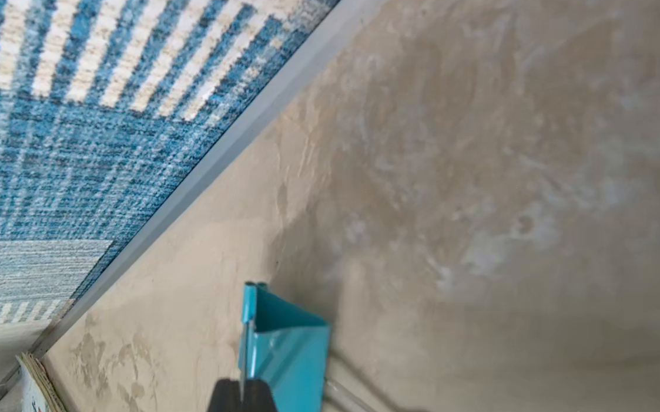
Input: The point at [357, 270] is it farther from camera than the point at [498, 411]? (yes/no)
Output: yes
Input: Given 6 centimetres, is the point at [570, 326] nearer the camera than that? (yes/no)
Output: no
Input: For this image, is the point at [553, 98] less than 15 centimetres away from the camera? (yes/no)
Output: yes
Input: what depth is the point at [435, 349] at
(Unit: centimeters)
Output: About 12 centimetres.
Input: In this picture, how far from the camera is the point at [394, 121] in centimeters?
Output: Maybe 12 centimetres.
